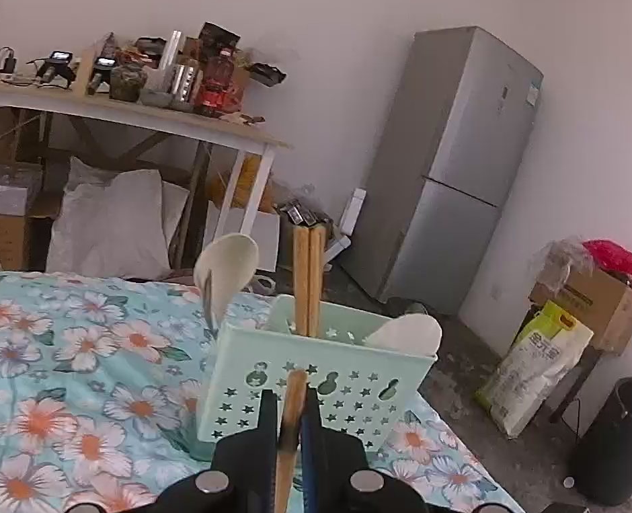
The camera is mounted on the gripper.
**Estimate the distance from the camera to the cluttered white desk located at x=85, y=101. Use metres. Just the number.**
0.89

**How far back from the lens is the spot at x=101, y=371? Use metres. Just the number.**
0.33

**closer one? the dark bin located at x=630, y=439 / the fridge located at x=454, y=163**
dark bin

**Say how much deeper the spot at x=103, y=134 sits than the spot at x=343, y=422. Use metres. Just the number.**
1.51

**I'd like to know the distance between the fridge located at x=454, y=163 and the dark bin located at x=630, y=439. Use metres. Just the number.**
1.54

